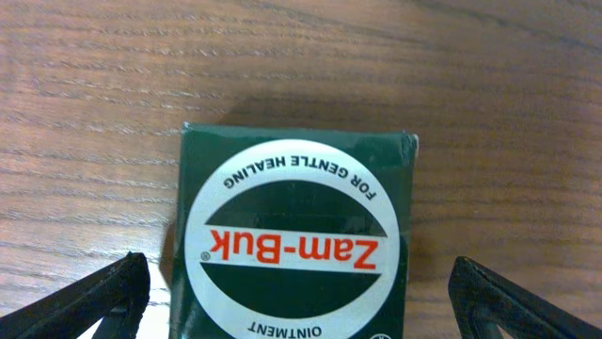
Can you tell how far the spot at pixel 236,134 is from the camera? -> 79 mm
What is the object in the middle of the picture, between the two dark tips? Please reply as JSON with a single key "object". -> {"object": "green Zam-Buk ointment box"}
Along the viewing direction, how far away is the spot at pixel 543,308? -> 63 mm
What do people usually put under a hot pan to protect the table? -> A trivet or heat-proof mat
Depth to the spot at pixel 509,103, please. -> 106 mm
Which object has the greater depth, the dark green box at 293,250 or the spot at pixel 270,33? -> the spot at pixel 270,33
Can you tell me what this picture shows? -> A dark green Zam-Buk ointment box with upside-down lettering sits on a wood-grain surface between the two black fingers of a gripper.
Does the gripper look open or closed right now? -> Open
